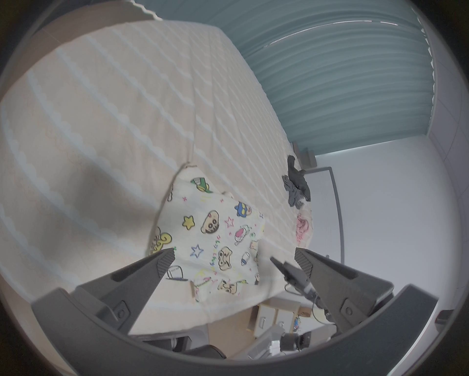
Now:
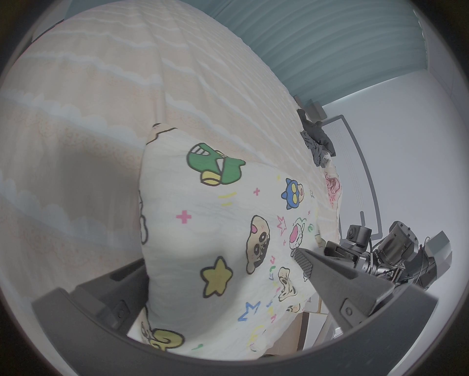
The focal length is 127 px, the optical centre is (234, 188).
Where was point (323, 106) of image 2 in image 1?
[316, 156]
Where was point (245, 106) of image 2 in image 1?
[237, 154]
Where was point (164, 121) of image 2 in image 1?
[191, 161]
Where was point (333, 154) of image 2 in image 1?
[309, 199]
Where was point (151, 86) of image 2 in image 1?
[187, 137]
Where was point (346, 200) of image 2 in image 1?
[315, 242]
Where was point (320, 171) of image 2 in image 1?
[293, 211]
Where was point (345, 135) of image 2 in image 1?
[328, 185]
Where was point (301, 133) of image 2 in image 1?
[283, 177]
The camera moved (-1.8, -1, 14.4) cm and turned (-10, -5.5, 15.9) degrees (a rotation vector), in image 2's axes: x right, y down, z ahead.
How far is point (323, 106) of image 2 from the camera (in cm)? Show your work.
Same point in image 1: (316, 156)
Lens distortion: too large to triangulate
Depth by eye ≈ 141.0 cm
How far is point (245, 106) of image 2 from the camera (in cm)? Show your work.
Same point in image 1: (237, 154)
Lens distortion: too large to triangulate
Depth by eye ≈ 23.9 cm
